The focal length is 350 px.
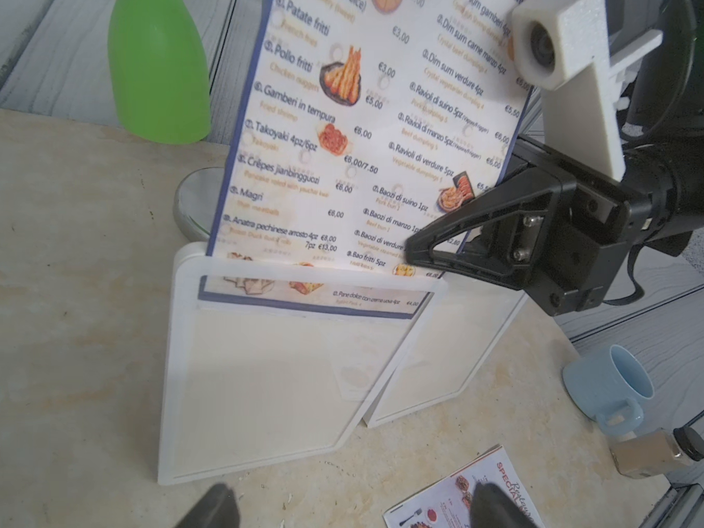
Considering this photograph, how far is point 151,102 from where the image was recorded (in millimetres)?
302

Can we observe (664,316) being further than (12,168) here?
Yes

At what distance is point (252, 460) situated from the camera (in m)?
0.29

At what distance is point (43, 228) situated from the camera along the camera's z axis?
1.149 feet

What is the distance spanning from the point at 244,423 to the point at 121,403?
12.6 cm

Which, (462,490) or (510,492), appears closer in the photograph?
(462,490)

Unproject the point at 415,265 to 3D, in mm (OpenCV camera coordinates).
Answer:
(35, 2, 195)

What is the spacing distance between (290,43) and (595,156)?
0.504 ft

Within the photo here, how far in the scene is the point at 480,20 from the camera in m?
0.16

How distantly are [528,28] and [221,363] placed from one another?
0.700 feet

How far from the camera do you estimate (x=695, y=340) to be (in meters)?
0.59

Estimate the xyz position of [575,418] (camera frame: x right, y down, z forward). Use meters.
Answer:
(0.358, 0.234, 0.548)

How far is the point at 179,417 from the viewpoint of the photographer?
0.21 metres

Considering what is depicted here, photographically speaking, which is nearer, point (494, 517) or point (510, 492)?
point (494, 517)

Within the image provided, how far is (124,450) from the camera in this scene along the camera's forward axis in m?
0.26

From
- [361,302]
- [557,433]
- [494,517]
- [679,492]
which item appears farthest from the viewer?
[679,492]

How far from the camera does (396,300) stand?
8.62 inches

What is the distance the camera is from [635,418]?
19.77 inches

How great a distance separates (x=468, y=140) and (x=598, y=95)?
0.05 meters

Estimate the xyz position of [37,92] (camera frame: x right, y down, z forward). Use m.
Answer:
(-0.380, -0.191, 0.430)

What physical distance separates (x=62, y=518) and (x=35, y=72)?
451 mm

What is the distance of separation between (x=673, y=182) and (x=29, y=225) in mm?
525

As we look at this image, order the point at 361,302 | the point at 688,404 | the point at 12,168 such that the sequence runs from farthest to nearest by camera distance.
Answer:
the point at 688,404 > the point at 12,168 > the point at 361,302
